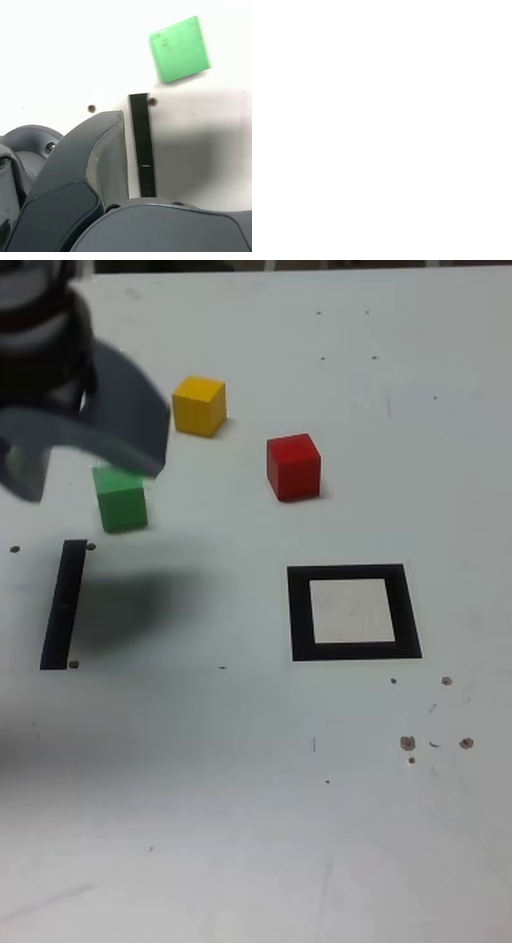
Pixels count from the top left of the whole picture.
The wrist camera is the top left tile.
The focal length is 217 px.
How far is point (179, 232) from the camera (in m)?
0.053
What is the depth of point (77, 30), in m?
0.205
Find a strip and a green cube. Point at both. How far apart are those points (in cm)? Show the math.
Strip: at (142, 145), depth ≈ 23.6 cm
Green cube: at (179, 49), depth ≈ 16.5 cm
Gap across the image ≈ 8.1 cm
Depth gap = 23.6 − 16.5 = 7.1 cm
Straight-line distance = √(gap across the image² + depth gap²) = √(8.1² + 7.1²) = 10.8 cm
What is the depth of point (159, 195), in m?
0.254
